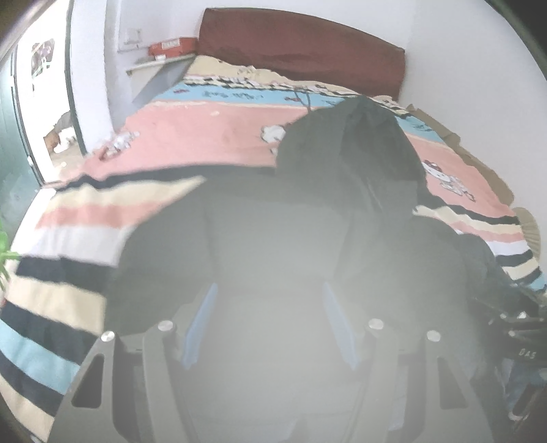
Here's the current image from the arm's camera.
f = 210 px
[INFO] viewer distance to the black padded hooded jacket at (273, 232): 139 millimeters
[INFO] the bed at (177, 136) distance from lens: 393 millimeters
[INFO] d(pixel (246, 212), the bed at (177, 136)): 364 millimeters
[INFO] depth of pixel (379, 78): 1076 millimeters
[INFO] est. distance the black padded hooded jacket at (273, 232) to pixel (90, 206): 276 millimeters
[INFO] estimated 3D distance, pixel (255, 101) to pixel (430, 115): 1156 millimeters
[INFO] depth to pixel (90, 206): 219 millimeters
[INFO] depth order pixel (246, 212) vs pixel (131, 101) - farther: Pixel (131, 101)
